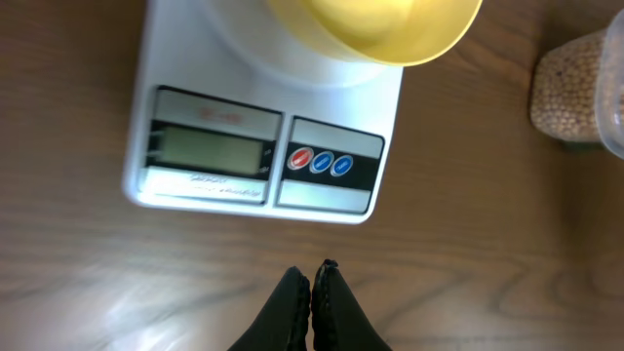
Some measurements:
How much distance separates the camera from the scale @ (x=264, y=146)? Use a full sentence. The distance between the lens and the scale @ (x=264, y=146) is 18.0 centimeters.
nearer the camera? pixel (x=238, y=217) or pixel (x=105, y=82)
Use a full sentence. From the camera's viewpoint, the closer of pixel (x=238, y=217) and pixel (x=105, y=82) is pixel (x=105, y=82).
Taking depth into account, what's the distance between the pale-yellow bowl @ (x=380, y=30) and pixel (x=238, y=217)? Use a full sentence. The pale-yellow bowl @ (x=380, y=30) and pixel (x=238, y=217) sit about 13.8 centimeters from each other.
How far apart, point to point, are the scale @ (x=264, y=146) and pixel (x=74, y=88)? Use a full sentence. The 3D distance between the scale @ (x=264, y=146) and pixel (x=74, y=88) comes to 9.8 centimeters.
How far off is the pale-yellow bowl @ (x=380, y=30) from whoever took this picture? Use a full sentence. The z-distance from the camera to the pale-yellow bowl @ (x=380, y=30) is 17.7 centimeters.
